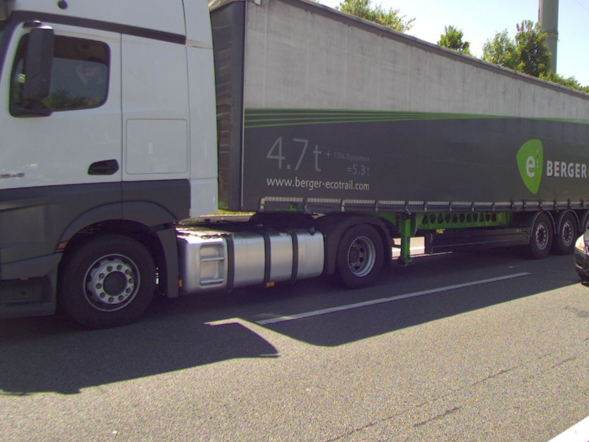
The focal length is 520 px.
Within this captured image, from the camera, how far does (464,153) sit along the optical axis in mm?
9371

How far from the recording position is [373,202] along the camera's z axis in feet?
26.1

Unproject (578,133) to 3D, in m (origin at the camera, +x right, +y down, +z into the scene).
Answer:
(6.96, -2.06, 12.30)

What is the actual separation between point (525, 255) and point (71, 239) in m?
9.86

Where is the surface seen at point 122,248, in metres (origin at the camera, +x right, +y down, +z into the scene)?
(-1.84, 0.28, 5.79)

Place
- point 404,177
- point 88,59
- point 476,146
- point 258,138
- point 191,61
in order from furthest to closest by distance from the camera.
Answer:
point 476,146 → point 404,177 → point 88,59 → point 258,138 → point 191,61

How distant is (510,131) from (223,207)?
671 centimetres

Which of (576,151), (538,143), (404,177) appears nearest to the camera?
(404,177)

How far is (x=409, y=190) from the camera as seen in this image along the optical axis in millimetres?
8404

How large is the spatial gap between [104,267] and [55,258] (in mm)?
509

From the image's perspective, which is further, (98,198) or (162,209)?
(162,209)

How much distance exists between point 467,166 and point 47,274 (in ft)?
23.2

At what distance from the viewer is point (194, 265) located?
6365 millimetres

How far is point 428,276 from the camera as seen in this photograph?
8.96m

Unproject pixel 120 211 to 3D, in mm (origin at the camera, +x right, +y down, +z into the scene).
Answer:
(-1835, -107, 5688)

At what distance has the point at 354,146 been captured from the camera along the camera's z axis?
7.64 meters

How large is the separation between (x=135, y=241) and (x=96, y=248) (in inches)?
16.1

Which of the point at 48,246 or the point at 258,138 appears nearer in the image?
the point at 48,246

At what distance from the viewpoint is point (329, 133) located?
7.35 meters

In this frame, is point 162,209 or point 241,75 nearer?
point 162,209

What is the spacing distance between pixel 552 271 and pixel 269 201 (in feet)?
19.1

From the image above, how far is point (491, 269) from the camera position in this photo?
9.64m

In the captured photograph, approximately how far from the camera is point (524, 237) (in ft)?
35.4
